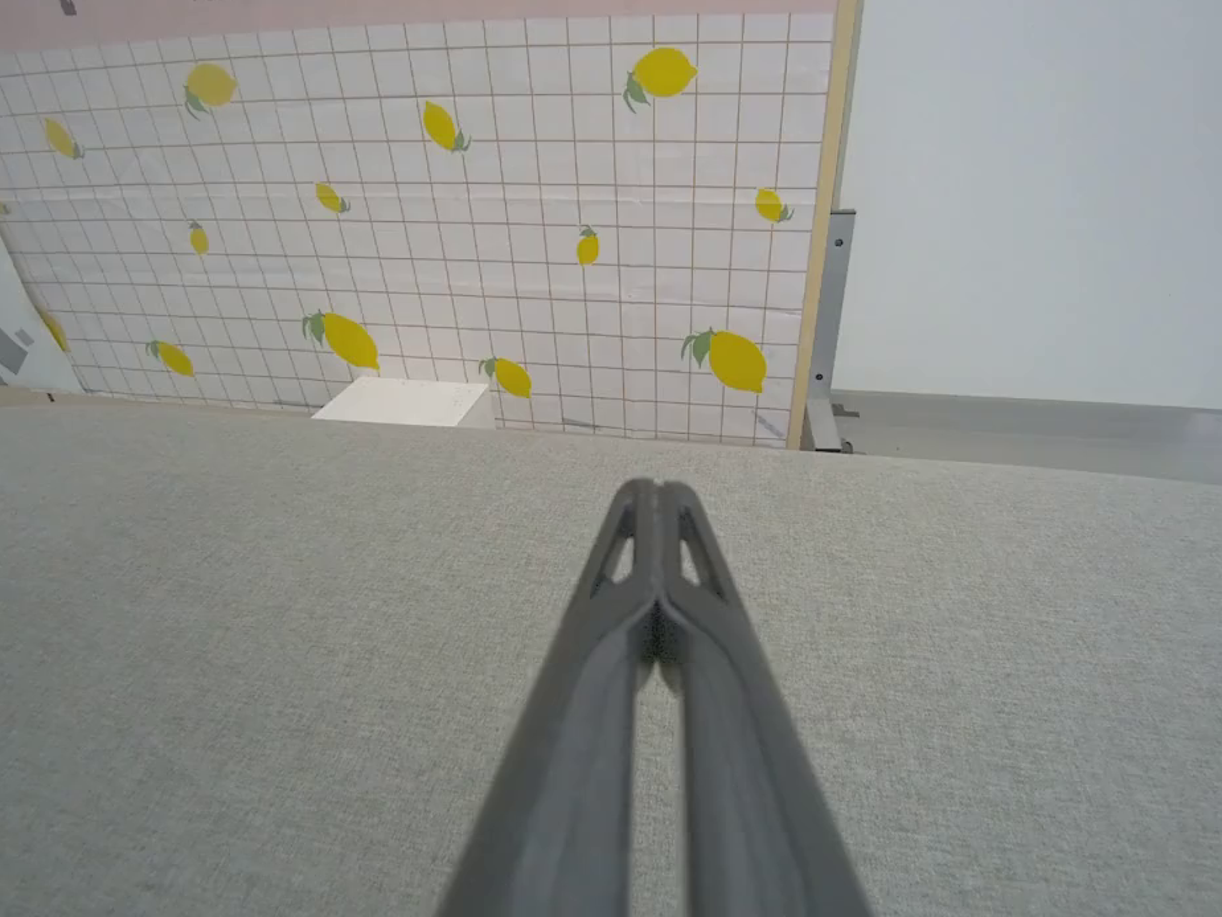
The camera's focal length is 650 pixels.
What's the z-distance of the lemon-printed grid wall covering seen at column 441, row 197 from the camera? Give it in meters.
0.870 m
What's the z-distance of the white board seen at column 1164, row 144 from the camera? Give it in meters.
0.846 m
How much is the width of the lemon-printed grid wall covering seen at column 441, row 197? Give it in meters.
0.480 m
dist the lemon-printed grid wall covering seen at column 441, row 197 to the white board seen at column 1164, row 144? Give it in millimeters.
968 mm
